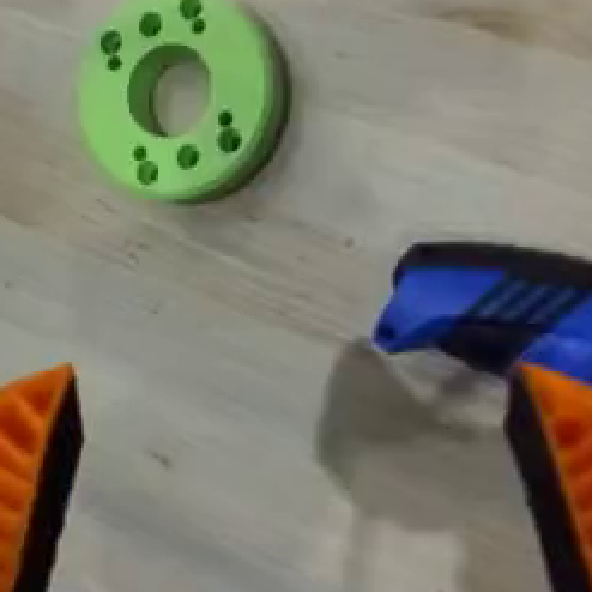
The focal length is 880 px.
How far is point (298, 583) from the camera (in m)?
0.372
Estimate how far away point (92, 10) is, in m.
0.393
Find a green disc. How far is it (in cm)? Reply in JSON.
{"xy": [180, 22], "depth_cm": 35.7}
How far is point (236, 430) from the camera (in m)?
0.378
